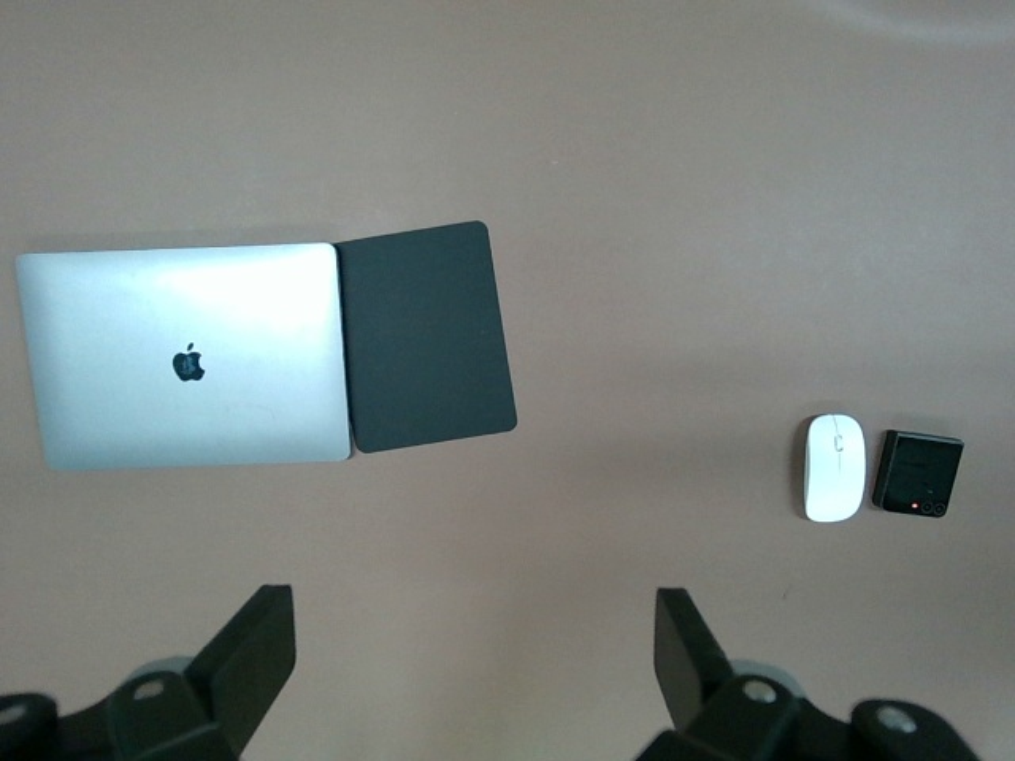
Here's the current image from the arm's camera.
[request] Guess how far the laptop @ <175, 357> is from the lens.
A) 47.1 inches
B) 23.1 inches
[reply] B
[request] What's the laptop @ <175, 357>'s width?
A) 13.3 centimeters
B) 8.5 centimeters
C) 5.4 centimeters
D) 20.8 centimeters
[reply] D
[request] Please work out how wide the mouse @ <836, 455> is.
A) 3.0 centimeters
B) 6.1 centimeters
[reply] B
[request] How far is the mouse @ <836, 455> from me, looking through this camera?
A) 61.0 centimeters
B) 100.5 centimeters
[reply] A
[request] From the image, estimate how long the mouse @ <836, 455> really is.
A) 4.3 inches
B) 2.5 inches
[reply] A
